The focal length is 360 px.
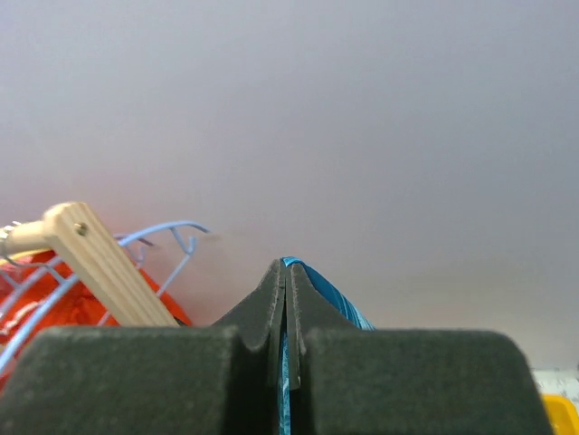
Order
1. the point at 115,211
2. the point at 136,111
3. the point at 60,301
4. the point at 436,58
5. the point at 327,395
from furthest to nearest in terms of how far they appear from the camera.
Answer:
the point at 115,211
the point at 60,301
the point at 136,111
the point at 436,58
the point at 327,395

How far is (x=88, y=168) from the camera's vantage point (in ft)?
1.877

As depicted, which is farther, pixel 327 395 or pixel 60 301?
pixel 60 301

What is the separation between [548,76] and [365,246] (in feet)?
1.029

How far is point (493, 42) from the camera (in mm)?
373

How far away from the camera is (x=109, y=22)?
438 millimetres

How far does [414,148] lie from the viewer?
45.7 cm

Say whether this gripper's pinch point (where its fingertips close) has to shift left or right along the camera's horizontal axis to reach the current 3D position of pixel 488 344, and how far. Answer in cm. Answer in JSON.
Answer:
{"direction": "right", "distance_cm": 2.0}

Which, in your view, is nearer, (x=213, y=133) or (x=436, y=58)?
(x=436, y=58)

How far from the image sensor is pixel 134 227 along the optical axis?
0.633 metres

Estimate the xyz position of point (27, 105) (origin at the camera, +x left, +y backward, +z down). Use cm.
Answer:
(39.1, -52.4, -17.3)

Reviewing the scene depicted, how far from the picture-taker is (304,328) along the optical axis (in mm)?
76

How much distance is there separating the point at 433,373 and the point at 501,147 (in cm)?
48.6

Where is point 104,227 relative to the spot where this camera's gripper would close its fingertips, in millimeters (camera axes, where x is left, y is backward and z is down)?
(182, -201, -13)

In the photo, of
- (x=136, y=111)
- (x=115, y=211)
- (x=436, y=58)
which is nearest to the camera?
(x=436, y=58)

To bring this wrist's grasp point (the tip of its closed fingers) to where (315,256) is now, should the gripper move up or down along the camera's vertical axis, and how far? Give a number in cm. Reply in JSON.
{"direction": "down", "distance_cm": 3.8}

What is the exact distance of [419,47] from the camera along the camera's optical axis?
1.279 ft

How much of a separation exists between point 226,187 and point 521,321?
54.1 cm

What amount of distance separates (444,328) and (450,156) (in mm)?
342

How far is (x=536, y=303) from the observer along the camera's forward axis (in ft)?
1.861

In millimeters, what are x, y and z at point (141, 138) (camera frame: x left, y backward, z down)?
(220, -525, -123)

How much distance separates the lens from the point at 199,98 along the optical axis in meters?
0.475

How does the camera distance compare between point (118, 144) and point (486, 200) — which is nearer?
point (486, 200)

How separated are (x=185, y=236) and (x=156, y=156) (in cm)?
15.2

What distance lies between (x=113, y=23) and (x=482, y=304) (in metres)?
0.682

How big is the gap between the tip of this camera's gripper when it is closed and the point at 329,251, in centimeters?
44.1

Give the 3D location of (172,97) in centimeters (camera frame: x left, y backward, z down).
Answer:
(16.0, -48.1, -16.8)
